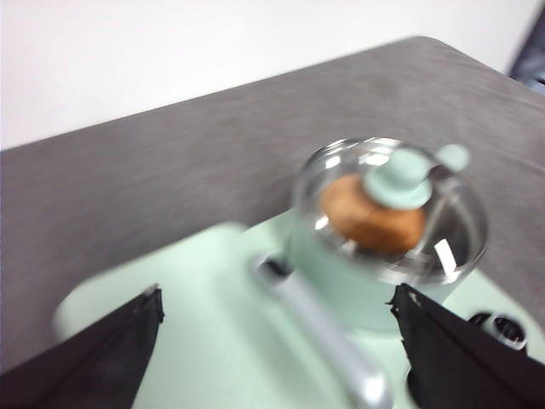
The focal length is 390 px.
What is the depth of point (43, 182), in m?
0.485
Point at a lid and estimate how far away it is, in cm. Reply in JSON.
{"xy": [404, 176], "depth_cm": 29.8}
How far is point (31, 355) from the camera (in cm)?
34.4
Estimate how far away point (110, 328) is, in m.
0.094
